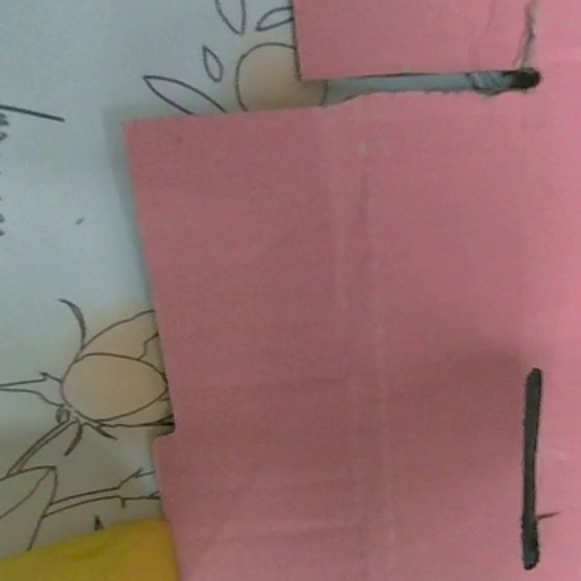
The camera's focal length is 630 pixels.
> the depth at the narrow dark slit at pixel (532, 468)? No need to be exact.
5 in.
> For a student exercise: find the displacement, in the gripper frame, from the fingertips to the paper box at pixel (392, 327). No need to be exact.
Left 0 in, up 1 in, forward 1 in.
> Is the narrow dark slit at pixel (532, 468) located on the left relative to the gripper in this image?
No.
